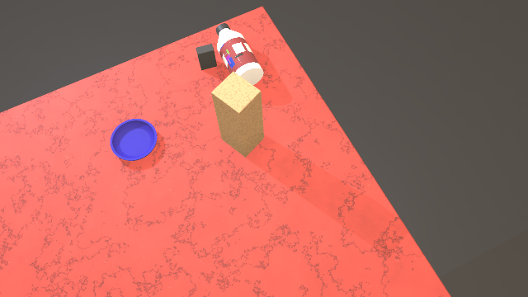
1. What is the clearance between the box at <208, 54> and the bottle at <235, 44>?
0.010 m
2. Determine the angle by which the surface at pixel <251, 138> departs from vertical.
0°
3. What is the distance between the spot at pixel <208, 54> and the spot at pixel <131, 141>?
0.237 m
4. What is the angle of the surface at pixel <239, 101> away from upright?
90°
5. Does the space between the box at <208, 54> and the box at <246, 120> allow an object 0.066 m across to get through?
yes
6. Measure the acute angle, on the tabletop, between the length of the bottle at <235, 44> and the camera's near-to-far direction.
22°
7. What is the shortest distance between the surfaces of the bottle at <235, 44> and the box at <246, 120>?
0.069 m
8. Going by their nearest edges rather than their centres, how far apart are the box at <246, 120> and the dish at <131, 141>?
0.127 m
